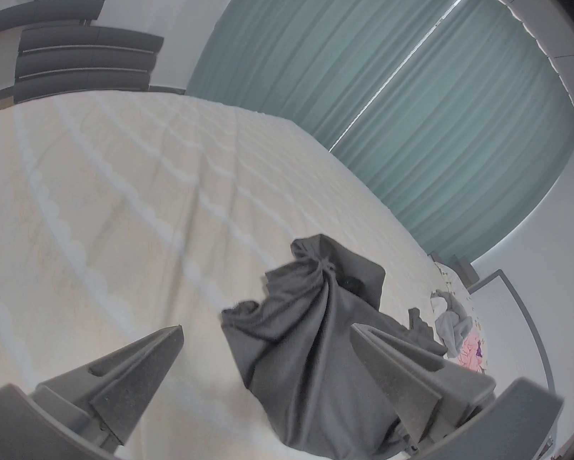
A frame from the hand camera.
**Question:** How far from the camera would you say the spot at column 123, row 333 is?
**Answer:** The depth is 8.1 cm.

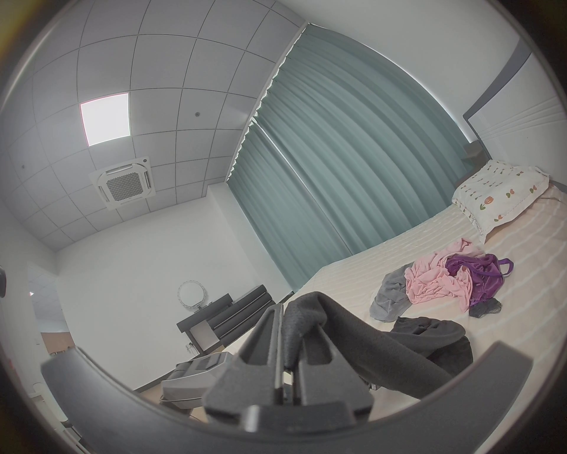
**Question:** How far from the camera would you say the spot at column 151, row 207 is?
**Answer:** The depth is 245.4 cm.

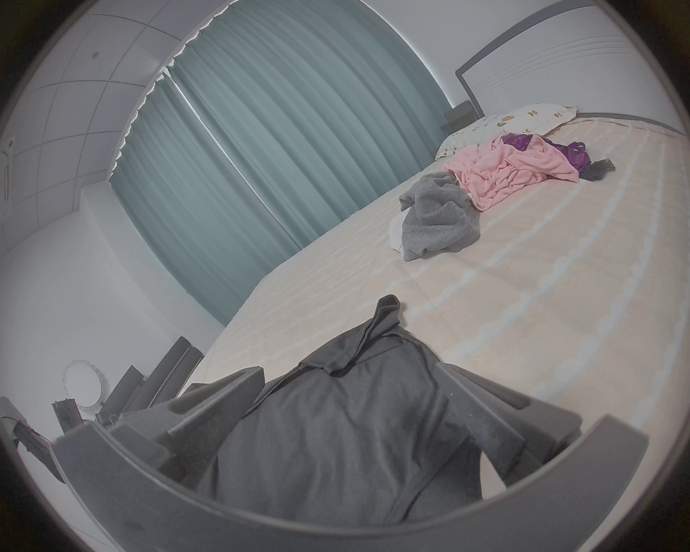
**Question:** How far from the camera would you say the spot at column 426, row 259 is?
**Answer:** The depth is 29.4 cm.

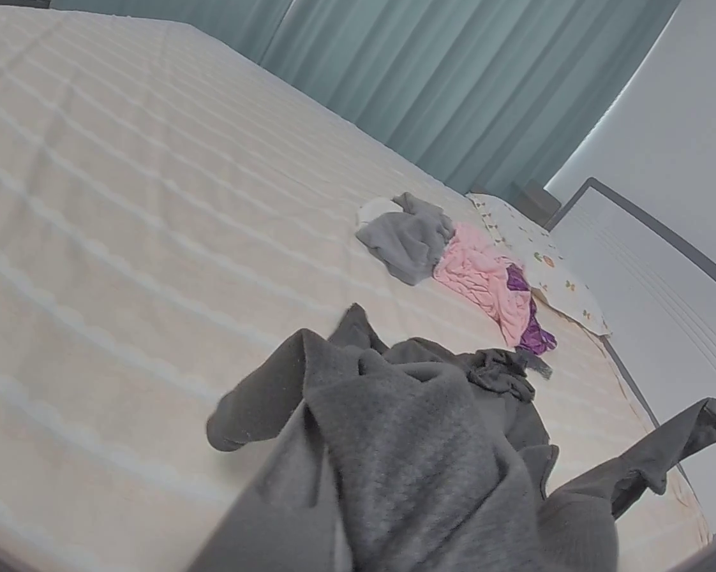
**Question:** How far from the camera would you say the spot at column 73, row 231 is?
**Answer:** The depth is 25.6 cm.

